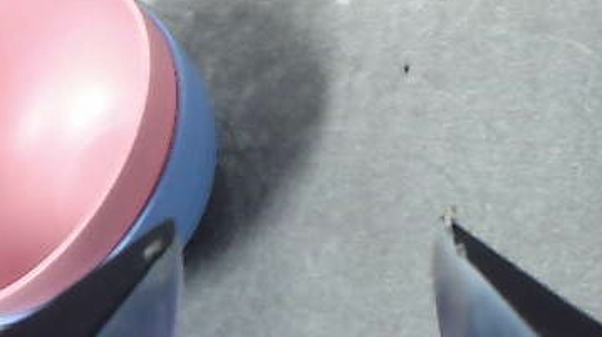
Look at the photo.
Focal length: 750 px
tcp to the red bowl @ (20, 145) along the approach axis, how far
(a) 0.122 m
(b) 0.222 m
(c) 0.401 m
(d) 0.727 m

b

The red bowl @ (20, 145) is to the right of the end effector, true?
(a) No
(b) Yes

a

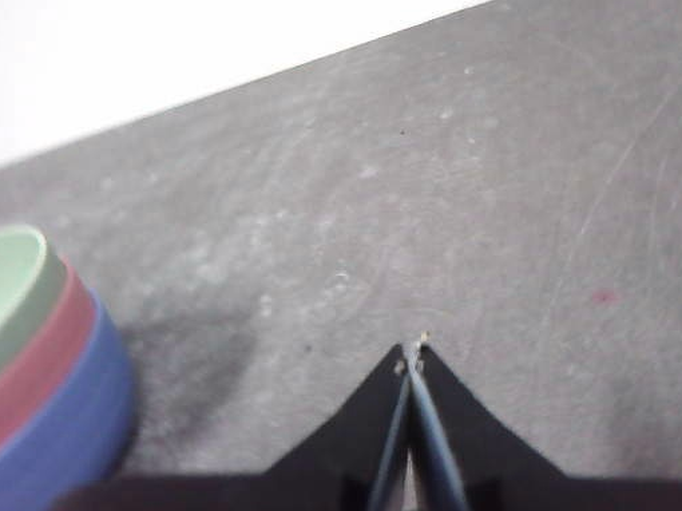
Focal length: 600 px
tcp to the red bowl @ (38, 367) along the approach axis, how far
(a) 0.093 m
(b) 0.049 m
(c) 0.176 m
(d) 0.334 m

a

The red bowl @ (38, 367) is to the right of the end effector, true?
(a) No
(b) Yes

a

